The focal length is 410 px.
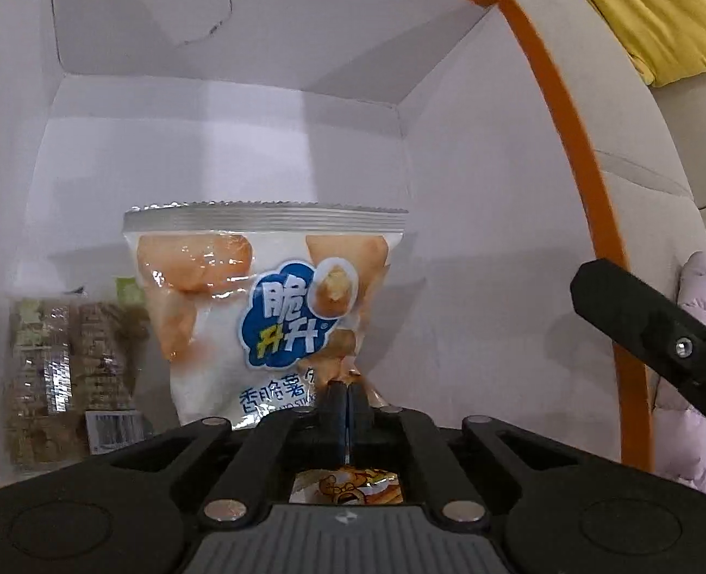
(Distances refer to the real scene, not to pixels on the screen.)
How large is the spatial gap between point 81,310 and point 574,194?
0.184 metres

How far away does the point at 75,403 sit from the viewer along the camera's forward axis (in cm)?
10.9

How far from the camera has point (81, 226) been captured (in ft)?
0.485

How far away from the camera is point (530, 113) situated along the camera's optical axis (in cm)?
15.1

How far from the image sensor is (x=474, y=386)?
7.47 inches

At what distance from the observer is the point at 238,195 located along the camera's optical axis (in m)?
0.186

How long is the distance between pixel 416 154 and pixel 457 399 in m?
0.140

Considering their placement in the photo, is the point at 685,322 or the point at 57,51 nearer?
the point at 685,322

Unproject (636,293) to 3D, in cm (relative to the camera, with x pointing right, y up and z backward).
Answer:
(7.5, -0.1, -8.9)

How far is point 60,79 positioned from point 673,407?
1.739 feet

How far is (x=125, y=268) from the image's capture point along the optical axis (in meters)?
0.154

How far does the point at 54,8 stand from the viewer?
0.357 feet

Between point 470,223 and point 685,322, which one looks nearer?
point 685,322

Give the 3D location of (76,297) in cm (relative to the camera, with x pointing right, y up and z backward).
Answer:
(-9.6, -0.3, -11.8)

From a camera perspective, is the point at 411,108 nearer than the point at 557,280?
No

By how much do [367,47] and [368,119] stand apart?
0.166ft

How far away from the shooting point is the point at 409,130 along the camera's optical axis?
0.762 ft

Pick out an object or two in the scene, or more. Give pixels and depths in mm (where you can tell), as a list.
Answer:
- chip bag (263, 313)
- orange box (551, 95): 141 mm
